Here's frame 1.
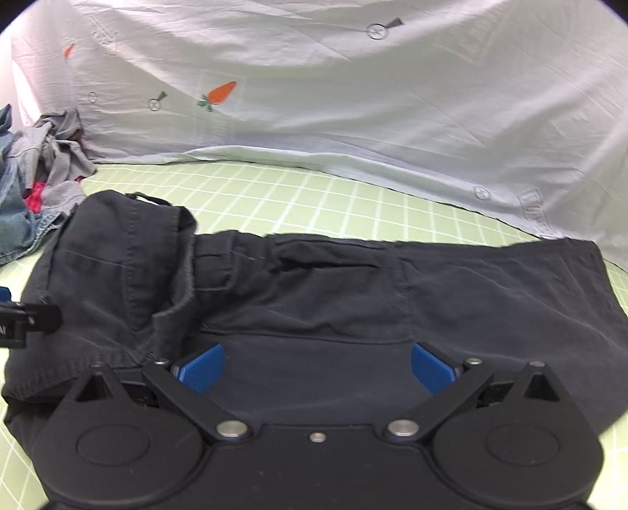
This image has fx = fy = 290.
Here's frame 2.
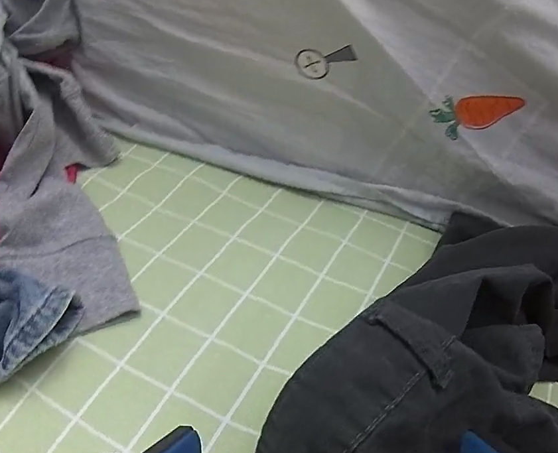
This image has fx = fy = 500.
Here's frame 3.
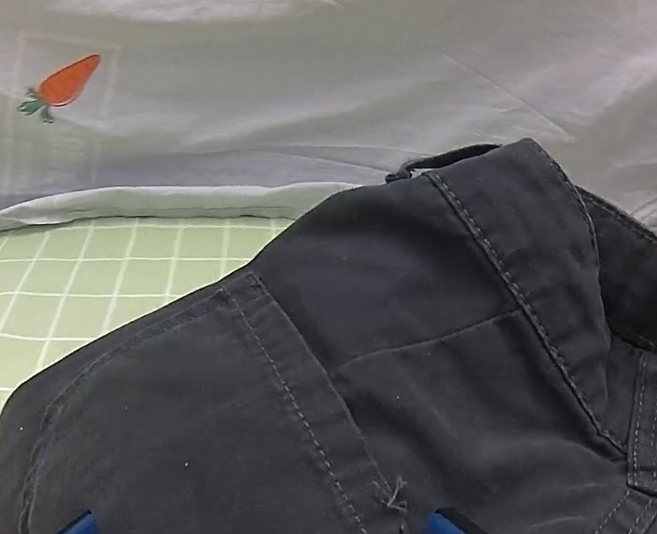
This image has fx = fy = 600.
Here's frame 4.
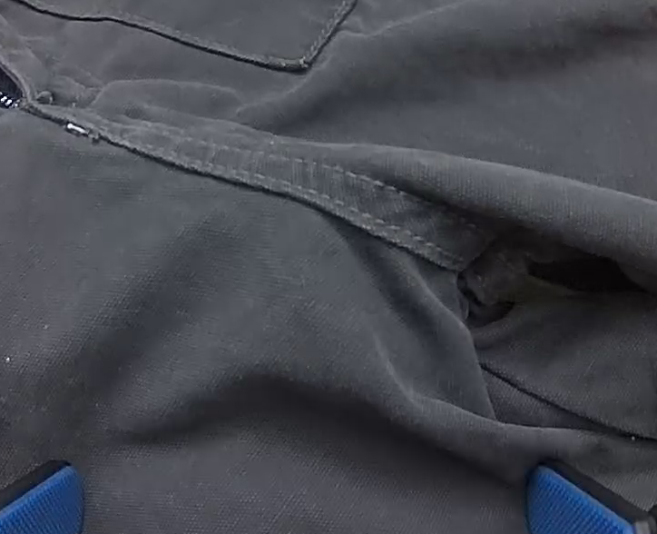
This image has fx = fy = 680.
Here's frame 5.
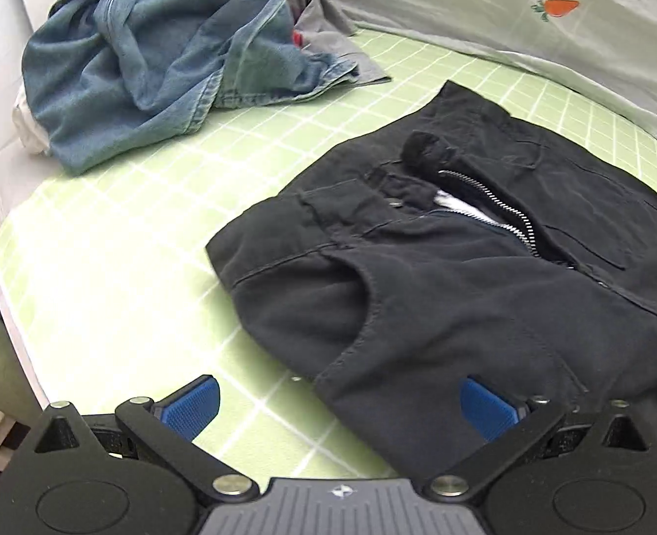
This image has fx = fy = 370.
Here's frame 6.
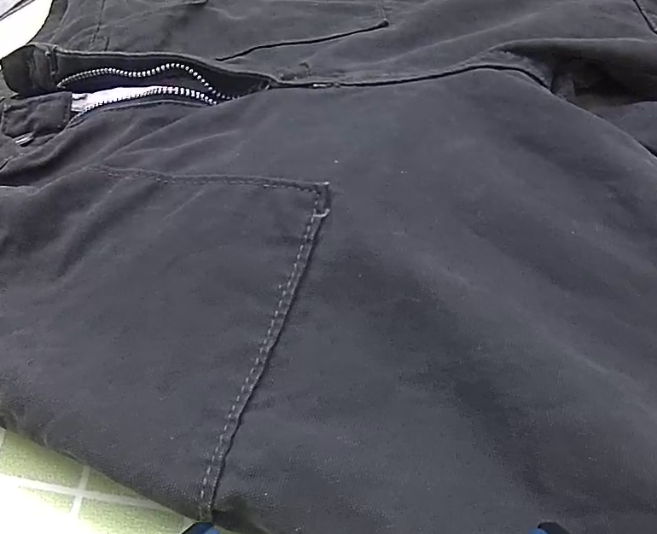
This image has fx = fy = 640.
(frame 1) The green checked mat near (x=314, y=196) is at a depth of 39.5 centimeters.
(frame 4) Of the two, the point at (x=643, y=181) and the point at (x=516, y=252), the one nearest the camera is the point at (x=516, y=252).
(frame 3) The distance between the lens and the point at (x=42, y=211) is 45.7 centimeters.
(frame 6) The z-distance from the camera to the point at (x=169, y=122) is 25.2 centimeters.
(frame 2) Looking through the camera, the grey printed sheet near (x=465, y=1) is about 30.9 centimeters away.
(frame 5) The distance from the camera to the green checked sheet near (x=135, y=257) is 25.7 centimeters.
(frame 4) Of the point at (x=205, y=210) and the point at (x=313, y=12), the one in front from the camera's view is the point at (x=205, y=210).
